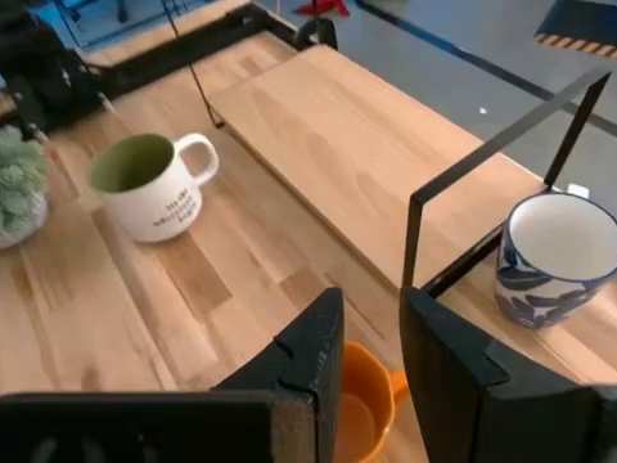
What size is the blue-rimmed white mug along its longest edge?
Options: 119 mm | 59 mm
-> 119 mm
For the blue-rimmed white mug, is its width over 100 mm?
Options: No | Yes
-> No
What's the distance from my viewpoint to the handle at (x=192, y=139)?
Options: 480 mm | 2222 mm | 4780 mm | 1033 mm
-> 480 mm
